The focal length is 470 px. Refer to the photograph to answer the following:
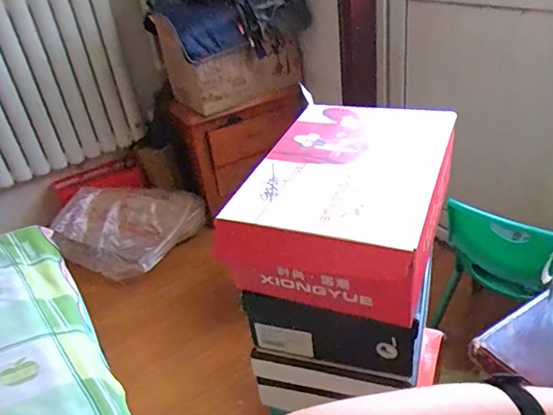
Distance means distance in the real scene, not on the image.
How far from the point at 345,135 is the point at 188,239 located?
119.6cm

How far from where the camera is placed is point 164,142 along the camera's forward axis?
1842 millimetres

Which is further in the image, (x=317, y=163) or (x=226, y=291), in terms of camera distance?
(x=226, y=291)

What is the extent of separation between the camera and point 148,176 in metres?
2.026

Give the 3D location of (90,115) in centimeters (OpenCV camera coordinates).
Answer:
(-74.5, -36.9, 189.0)

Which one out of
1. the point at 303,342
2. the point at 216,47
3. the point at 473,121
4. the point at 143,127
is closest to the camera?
the point at 303,342

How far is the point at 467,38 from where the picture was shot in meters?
1.361

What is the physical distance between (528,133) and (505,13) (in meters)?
0.342

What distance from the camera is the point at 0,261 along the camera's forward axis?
1.103 metres

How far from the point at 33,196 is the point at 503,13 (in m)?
1.636

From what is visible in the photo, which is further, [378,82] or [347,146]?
[378,82]

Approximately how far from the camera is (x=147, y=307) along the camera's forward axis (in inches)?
62.00

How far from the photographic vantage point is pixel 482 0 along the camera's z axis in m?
1.255

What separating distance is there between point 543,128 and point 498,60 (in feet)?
0.746

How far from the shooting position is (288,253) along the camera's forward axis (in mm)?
543

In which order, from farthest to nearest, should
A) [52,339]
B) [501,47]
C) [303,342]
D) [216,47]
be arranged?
[216,47] → [501,47] → [52,339] → [303,342]

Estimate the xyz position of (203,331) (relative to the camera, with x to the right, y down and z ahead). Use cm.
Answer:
(-22.3, 38.2, 145.4)

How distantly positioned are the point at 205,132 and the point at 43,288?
833 mm

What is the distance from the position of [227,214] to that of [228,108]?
1167 mm

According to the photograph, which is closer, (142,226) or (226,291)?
(226,291)

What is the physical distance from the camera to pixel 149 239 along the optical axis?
1.668 metres

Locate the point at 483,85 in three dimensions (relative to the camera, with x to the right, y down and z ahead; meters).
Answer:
(0.618, -0.363, 1.407)

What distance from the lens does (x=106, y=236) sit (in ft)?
5.533
